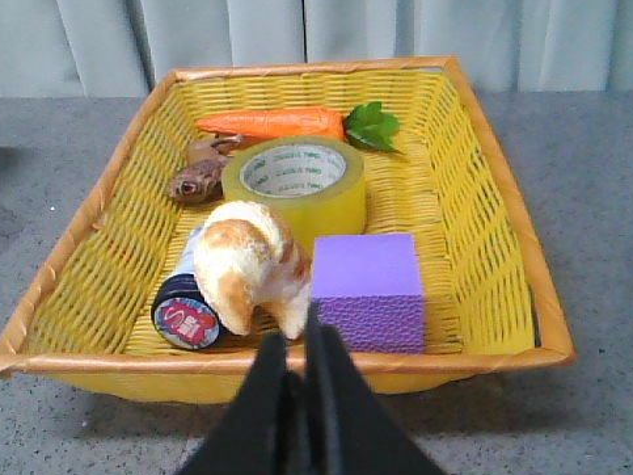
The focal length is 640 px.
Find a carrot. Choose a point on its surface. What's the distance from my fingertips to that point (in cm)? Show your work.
Where the fingertips would meet: pixel (305, 381), depth ≈ 11.7 cm
Carrot: pixel (274, 122), depth ≈ 59.3 cm
Forward = object depth - fingertip depth = 59.3 - 11.7 = 47.6 cm
Right of the fingertips ≈ -1.7 cm
Down from the fingertips ≈ -10.7 cm
Total distance = sqrt(forward^2 + right^2 + down^2) = sqrt(47.6^2 + (-1.7)^2 + (-10.7)^2) = 48.8 cm
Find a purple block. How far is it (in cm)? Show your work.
Pixel: (366, 288)
Edges: (312, 293), (422, 293)
Size in pixels = 422 - 312 = 110 px
Real size ≈ 5.8 cm
Distance from the camera = focal length * real size / size in pixels = 640 * 5.8 / 110 = 33.7 cm
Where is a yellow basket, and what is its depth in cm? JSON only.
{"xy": [484, 260], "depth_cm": 41.4}
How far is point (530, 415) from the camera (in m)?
0.359
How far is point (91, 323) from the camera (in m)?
0.397
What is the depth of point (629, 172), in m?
0.572
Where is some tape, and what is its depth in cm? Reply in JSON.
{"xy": [294, 183], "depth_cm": 52.6}
